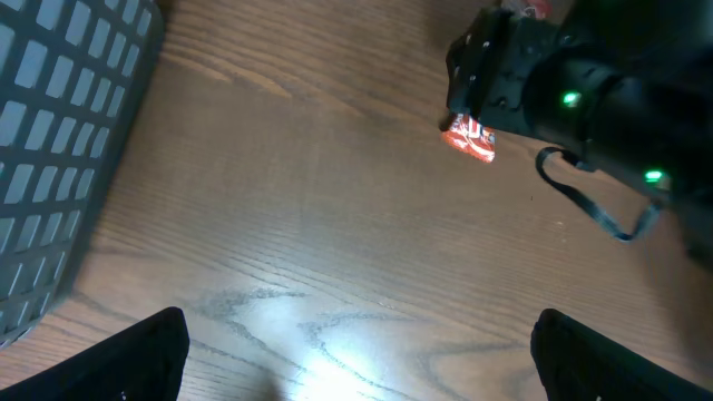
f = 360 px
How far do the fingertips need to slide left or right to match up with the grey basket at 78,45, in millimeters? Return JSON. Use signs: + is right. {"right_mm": -185}
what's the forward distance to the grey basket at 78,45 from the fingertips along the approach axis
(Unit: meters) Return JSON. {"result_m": 0.185}
